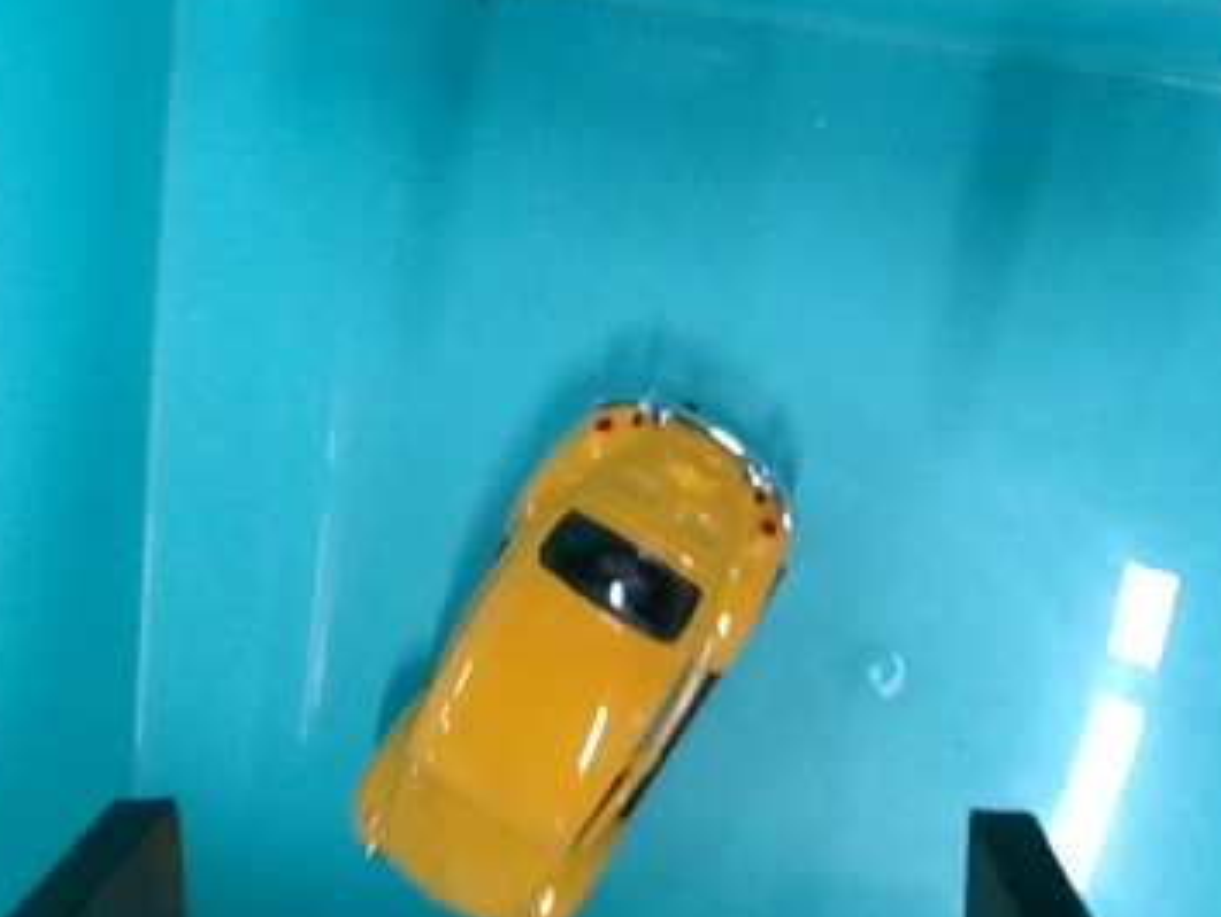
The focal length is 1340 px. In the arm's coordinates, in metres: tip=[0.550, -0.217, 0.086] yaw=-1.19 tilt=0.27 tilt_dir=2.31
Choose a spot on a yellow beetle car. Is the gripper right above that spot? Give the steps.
Yellow beetle car: at (588, 670)
Spot straight below the gripper: (684, 660)
Gap right in the image ~ -0.016 m
Gap up in the image ~ -0.001 m
Image right, in the arm's axes = (cos(yaw), sin(yaw)) = (cos(-1.19), sin(-1.19)) = (0.372, -0.928)
Image up, in the arm's axes = (-sin(yaw), cos(yaw)) = (0.928, 0.372)
Move = gap right * image right + gap up * image up = -0.016 * (0.372, -0.928) + (-0.001) * (0.928, 0.372) = (-0.007, 0.014) m
New position = tip + move = (0.550, -0.217) + (-0.007, 0.014) = (0.543, -0.203) m
Length of the move = sqrt((-0.007)**2 + 0.014**2) = 0.016 m
Lined up (within 0.02 m)? 0.016 < 0.02, so yes
